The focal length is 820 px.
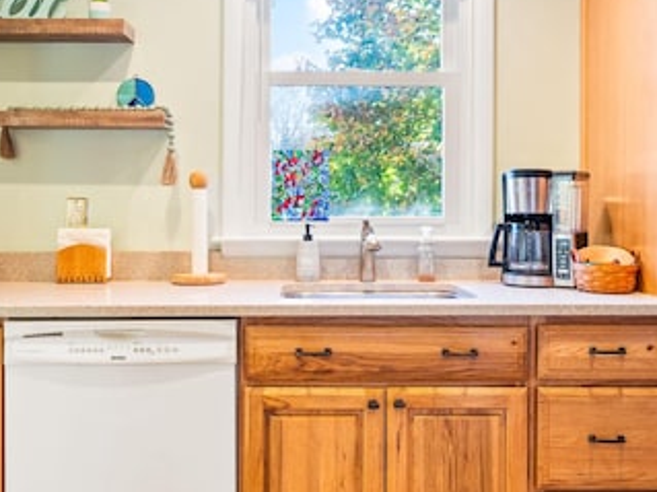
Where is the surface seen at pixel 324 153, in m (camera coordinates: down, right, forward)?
(-0.34, -0.02, 2.95)

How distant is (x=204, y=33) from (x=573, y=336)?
1.59 meters

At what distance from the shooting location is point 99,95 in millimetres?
2828

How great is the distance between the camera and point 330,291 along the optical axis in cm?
274

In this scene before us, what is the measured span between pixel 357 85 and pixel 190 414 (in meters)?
1.34

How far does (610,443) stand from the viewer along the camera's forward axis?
230 centimetres

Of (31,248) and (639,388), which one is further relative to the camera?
(31,248)

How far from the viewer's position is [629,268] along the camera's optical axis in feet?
8.18

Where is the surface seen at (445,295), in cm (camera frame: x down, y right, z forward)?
(16, 38, 268)

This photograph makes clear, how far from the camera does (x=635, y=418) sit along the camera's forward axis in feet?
7.55

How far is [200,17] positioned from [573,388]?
1.73 metres

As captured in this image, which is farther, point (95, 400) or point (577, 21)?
point (577, 21)

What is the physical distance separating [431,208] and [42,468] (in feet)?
5.14

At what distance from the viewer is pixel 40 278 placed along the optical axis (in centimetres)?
284

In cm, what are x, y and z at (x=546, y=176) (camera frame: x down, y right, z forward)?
(-23, 71, 270)

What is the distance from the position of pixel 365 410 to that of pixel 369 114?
45.4 inches

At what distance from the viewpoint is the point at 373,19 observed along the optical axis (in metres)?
2.92

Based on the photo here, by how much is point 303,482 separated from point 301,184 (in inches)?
43.7

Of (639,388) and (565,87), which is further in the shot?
(565,87)

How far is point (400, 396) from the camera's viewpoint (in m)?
2.26

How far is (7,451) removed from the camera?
2.20 metres
